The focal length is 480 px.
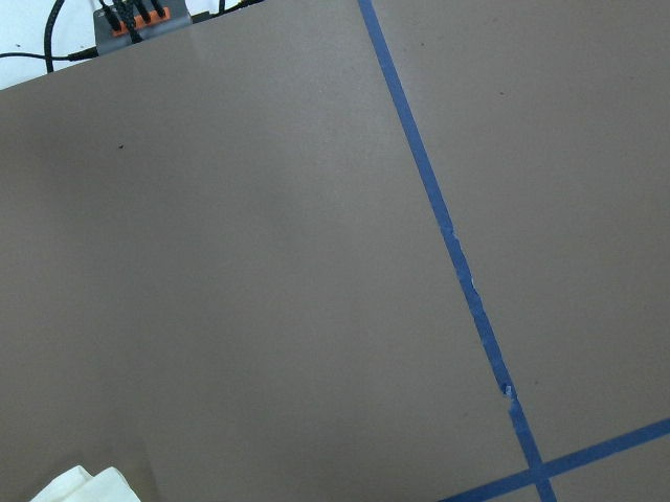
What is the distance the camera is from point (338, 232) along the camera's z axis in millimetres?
359

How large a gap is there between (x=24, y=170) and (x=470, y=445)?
1.278 ft

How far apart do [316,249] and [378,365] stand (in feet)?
0.311

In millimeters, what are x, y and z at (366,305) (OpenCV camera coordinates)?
(22, 41, 350)

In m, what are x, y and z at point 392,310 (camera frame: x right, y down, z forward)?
(0.040, 0.044, 0.350)

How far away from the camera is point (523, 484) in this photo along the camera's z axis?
32.9 centimetres

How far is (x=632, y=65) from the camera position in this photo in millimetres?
372

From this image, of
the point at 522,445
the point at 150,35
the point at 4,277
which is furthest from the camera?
the point at 150,35

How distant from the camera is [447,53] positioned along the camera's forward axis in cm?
37.8

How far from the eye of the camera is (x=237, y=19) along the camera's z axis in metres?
0.388

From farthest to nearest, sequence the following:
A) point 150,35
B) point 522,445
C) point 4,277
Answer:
point 150,35, point 4,277, point 522,445

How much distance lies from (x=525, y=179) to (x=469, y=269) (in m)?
0.080

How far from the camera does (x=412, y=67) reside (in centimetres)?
37.7

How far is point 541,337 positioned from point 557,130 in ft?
0.512

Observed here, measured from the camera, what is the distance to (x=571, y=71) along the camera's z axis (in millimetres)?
373

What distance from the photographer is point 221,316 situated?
353 mm

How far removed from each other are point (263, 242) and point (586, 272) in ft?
0.776

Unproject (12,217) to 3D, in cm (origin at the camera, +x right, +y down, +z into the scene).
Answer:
(-24.8, -2.5, 36.9)

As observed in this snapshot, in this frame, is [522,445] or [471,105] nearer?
[522,445]

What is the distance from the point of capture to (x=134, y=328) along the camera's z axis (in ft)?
1.159

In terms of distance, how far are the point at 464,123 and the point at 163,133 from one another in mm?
231

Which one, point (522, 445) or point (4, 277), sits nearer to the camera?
point (522, 445)

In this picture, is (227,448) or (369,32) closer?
(227,448)
